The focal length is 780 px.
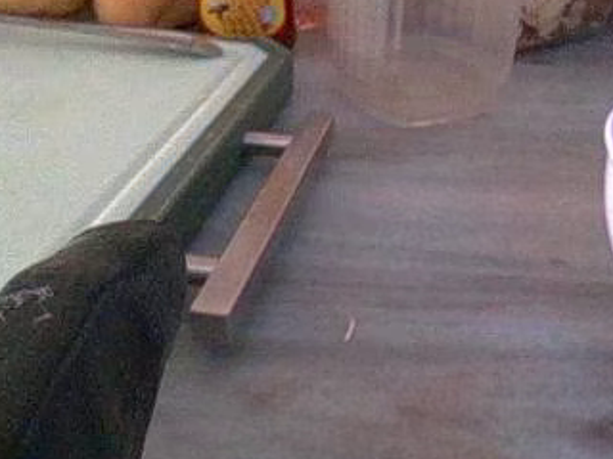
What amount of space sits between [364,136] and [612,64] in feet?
0.60

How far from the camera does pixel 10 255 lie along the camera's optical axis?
0.22 m

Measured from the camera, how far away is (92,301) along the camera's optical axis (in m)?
0.07

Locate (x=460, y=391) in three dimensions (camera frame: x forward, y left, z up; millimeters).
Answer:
(197, -39, -41)

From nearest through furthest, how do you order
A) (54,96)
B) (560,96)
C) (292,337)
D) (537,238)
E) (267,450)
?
(267,450)
(292,337)
(537,238)
(54,96)
(560,96)

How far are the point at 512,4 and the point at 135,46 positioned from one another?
0.17 meters

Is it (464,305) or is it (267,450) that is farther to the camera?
(464,305)

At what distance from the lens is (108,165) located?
0.867 feet

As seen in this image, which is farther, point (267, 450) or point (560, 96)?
point (560, 96)

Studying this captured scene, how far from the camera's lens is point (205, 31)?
0.41 m

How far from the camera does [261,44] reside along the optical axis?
1.223 ft

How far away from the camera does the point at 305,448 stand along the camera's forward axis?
0.18m

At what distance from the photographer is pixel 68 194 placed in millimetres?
247

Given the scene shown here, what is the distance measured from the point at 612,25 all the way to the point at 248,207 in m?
0.33

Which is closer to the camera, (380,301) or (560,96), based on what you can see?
(380,301)

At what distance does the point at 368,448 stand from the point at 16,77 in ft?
0.75

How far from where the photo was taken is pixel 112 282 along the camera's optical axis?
79 millimetres

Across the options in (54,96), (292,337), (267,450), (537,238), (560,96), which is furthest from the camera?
(560,96)

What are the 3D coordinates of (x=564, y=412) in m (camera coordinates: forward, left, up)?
(0.190, -0.064, -0.046)

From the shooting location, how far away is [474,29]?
334mm

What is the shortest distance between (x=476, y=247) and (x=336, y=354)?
2.86 inches

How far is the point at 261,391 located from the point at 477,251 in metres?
0.09

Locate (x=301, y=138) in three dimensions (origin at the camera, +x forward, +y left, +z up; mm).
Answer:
(302, 1, 35)
